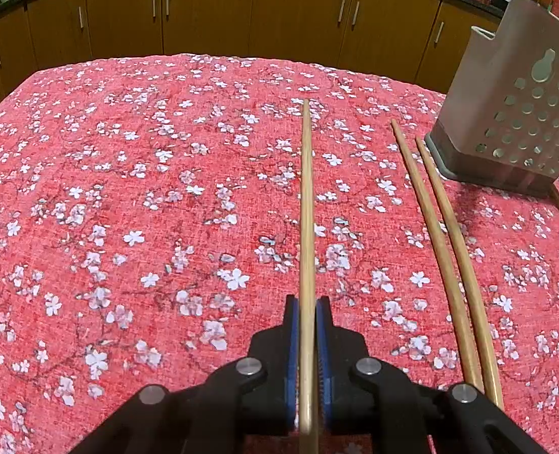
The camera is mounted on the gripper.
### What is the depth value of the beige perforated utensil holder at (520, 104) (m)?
Roughly 0.14 meters.

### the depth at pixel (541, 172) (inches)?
Roughly 7 inches.

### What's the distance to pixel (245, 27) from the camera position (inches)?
Roughly 42 inches.

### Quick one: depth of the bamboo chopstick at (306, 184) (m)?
Roughly 0.18 meters.

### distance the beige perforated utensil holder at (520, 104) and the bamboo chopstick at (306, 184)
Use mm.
Roughly 153 millimeters.

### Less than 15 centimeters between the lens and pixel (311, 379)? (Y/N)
Y.

